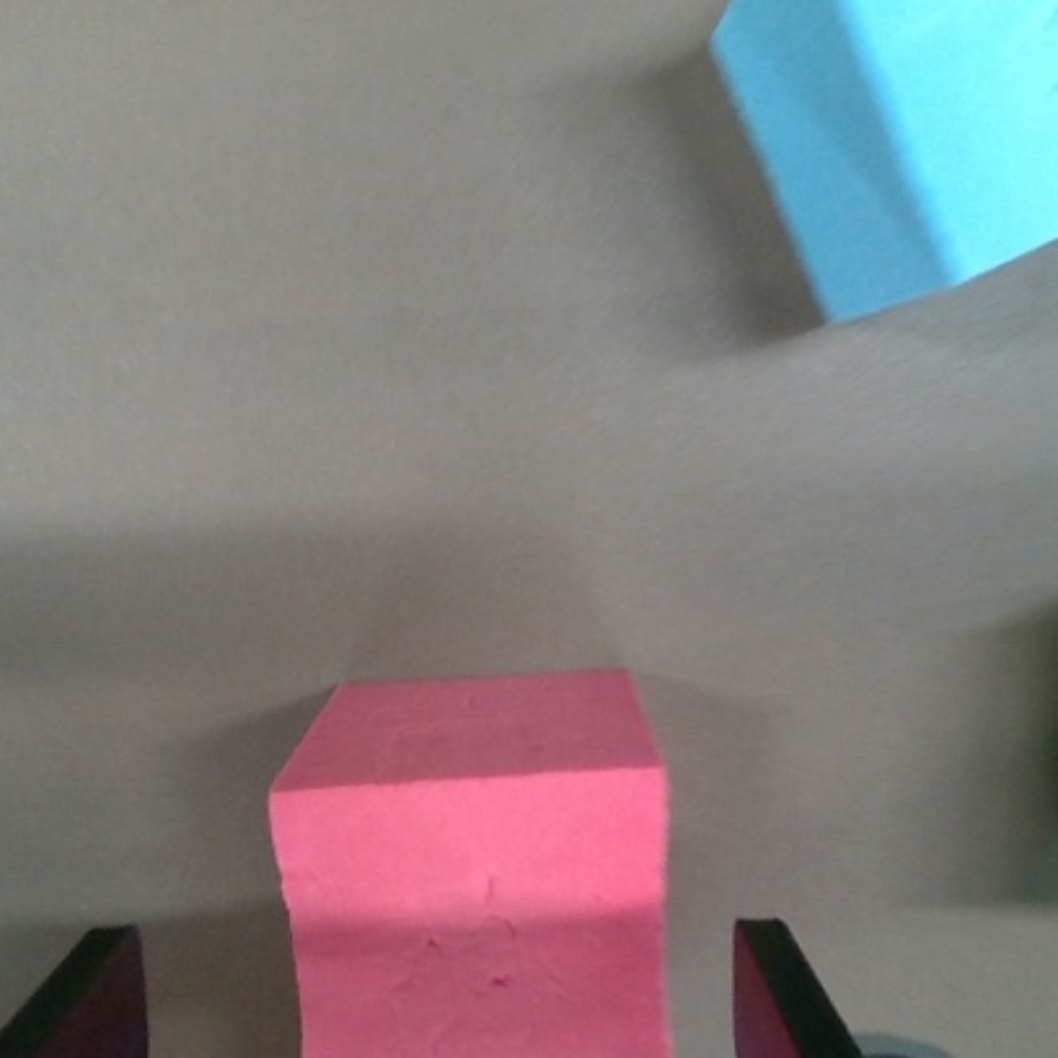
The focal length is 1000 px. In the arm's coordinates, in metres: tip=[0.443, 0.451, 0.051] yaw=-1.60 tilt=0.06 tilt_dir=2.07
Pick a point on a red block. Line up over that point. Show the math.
Red block: pixel (479, 914)
Spot straight below the gripper: (439, 939)
Gap right in the image: about 0.008 m
Gap up in the image: about 0.009 m
Image right, in the arm's axes = (cos(yaw), sin(yaw)) = (cos(-1.60), sin(-1.60)) = (-0.029, -1.000)
Image up, in the arm's axes = (-sin(yaw), cos(yaw)) = (1.000, -0.029)
Move = gap right * image right + gap up * image up = 0.008 * (-0.029, -1.000) + 0.009 * (1.000, -0.029) = (0.009, -0.008) m
Goal = tip + move = (0.443, 0.451) + (0.009, -0.008) = (0.452, 0.443) m
Distance to move = sqrt(0.009^2 + (-0.008)^2) = 0.012 m
Lined up before moving (within 0.02 m)? 0.012 < 0.02, so yes
